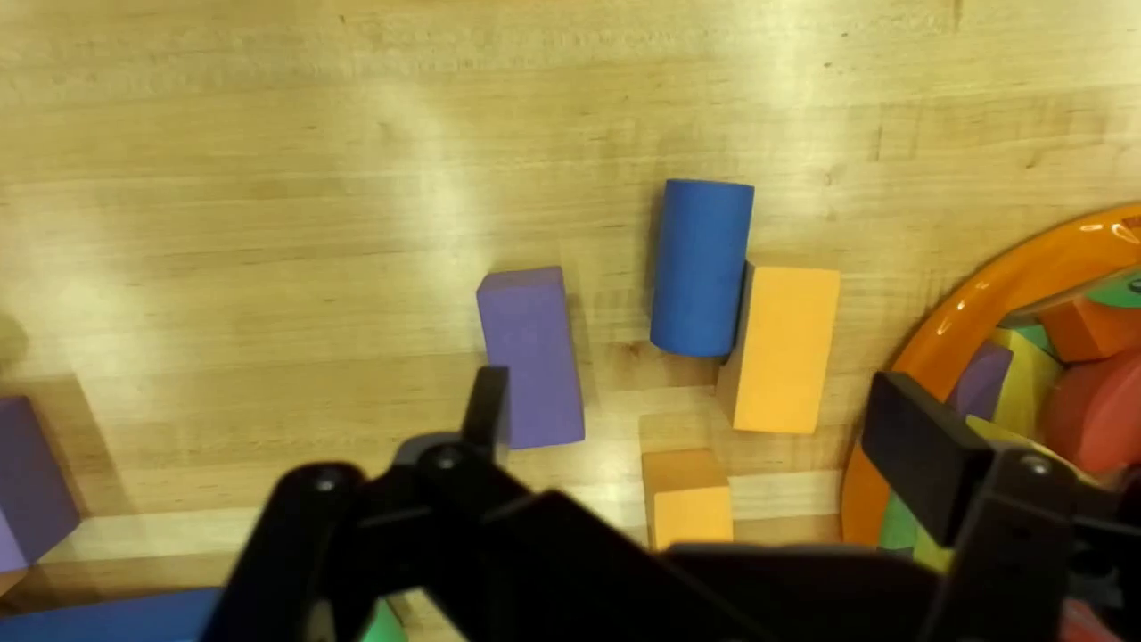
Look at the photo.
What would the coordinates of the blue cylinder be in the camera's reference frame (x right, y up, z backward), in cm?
[5.6, 4.7, -27.1]
